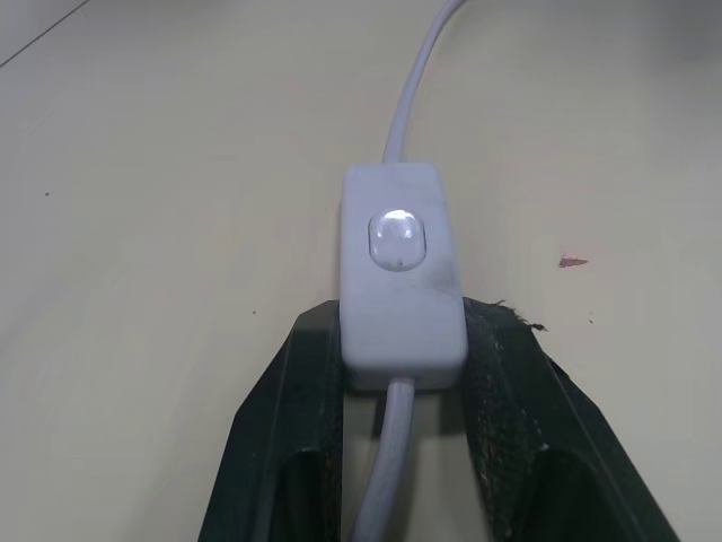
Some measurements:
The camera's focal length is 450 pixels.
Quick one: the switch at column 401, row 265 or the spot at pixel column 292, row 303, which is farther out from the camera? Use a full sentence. Between the spot at pixel column 292, row 303 and the switch at column 401, row 265, the greater distance from the camera belongs to the spot at pixel column 292, row 303.
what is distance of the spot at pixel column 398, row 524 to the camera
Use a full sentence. From the lens, the spot at pixel column 398, row 524 is about 81 millimetres away.
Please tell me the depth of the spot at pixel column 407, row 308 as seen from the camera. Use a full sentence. The depth of the spot at pixel column 407, row 308 is 79 millimetres.
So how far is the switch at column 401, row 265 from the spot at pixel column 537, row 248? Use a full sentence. The segment joining the switch at column 401, row 265 and the spot at pixel column 537, row 248 has a length of 46 millimetres.
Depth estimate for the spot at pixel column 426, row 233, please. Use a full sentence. The camera depth at the spot at pixel column 426, row 233 is 88 millimetres.
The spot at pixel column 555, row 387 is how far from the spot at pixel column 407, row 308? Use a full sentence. From the spot at pixel column 407, row 308 to the spot at pixel column 555, row 387 it is 27 millimetres.
